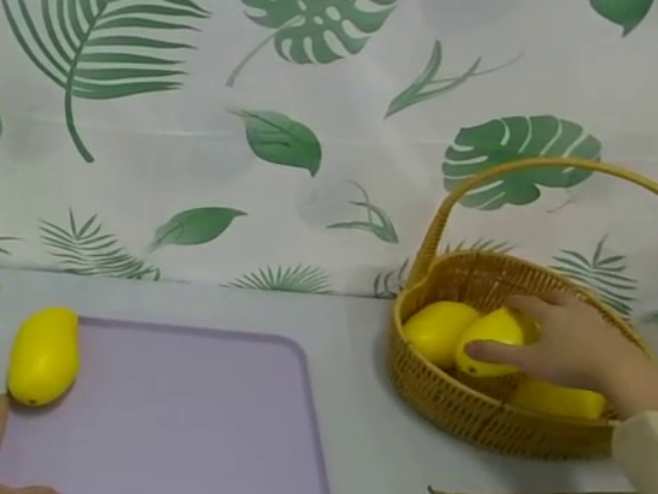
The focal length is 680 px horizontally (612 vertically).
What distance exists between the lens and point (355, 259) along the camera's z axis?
832 mm

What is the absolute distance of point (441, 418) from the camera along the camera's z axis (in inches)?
28.81

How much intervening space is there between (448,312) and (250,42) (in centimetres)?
39.1

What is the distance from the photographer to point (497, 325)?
2.407 feet

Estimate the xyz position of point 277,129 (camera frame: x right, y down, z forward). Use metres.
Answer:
(-0.048, -0.124, 0.654)

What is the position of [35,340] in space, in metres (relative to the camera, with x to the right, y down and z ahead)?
(-0.277, 0.102, 0.622)

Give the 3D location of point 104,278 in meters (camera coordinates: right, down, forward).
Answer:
(-0.263, 0.045, 0.788)

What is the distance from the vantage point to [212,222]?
2.430 ft

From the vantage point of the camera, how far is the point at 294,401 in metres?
0.715

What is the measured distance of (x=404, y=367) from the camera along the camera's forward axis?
736mm

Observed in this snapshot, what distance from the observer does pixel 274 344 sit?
0.767 meters

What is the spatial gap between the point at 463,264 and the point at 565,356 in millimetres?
279

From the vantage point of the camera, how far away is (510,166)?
686 mm

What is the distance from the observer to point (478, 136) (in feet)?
2.358

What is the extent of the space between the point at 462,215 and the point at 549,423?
251 millimetres
